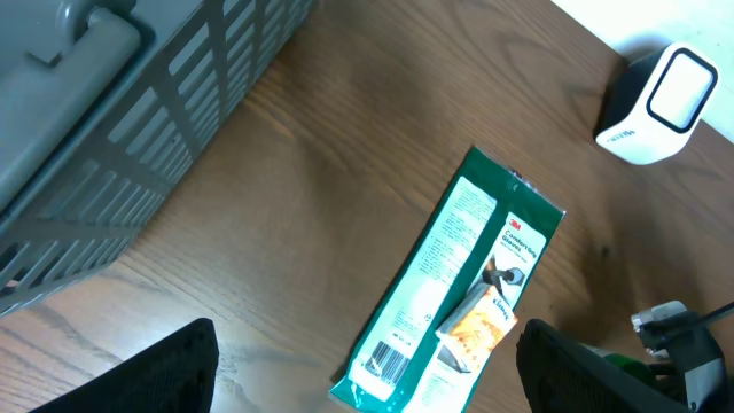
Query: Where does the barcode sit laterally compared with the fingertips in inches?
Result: 0.6 right
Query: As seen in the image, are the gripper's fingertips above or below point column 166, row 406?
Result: above
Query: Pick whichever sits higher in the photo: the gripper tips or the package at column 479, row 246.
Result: the package at column 479, row 246
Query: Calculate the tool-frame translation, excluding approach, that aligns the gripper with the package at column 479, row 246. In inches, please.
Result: 4.7 right, then 5.6 down
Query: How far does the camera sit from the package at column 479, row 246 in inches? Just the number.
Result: 15.9
